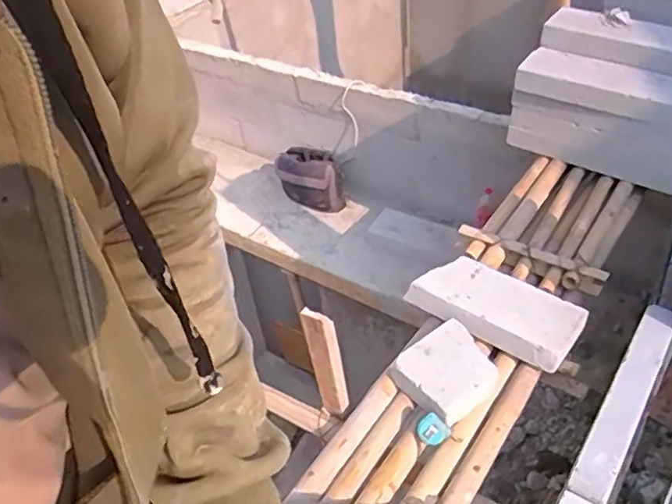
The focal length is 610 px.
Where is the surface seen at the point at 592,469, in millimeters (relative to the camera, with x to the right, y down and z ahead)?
(519, 439, 1211)

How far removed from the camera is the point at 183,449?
351 millimetres

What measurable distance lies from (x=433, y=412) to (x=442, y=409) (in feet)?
0.075

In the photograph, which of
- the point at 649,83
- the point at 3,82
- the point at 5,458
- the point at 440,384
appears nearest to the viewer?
the point at 3,82

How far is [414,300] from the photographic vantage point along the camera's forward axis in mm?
1708

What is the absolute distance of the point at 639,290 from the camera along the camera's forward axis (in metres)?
2.539

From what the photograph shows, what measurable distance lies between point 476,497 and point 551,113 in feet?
4.166

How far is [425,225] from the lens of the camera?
116.53 inches

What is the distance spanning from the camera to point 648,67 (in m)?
2.009

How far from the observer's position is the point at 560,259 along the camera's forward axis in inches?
68.07

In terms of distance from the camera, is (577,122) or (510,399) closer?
(510,399)

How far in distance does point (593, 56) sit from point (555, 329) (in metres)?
1.017

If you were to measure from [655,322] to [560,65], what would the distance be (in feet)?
3.224

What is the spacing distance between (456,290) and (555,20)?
113.7 cm

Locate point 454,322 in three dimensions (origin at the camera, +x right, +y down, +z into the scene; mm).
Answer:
(308, 183, 1565)

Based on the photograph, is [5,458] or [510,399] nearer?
[5,458]

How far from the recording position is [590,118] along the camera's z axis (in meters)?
2.018

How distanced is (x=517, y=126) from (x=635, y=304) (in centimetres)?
101.2

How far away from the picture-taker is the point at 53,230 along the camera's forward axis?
0.542 ft

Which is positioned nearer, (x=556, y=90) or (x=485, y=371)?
(x=485, y=371)

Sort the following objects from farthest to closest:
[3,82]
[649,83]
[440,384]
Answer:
[649,83]
[440,384]
[3,82]

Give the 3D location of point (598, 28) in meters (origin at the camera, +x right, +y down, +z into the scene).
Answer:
(0.896, -0.763, 2.045)

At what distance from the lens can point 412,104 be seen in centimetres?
279.5
